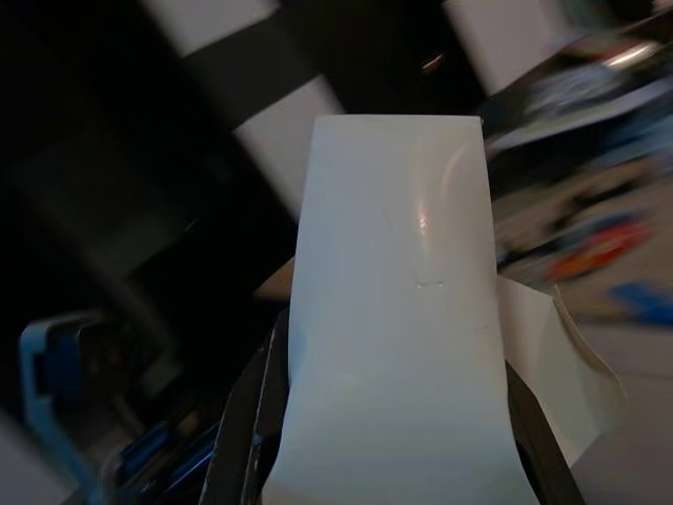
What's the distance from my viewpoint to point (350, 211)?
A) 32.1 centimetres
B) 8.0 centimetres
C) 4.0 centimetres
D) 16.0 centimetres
B)
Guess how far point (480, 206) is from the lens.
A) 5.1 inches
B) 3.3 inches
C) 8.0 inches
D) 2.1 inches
B)
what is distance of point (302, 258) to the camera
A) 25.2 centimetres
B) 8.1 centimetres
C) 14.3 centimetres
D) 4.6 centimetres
B)
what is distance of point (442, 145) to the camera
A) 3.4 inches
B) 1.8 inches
A)
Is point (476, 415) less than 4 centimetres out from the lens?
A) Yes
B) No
B)
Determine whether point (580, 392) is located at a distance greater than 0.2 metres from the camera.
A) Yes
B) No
B)
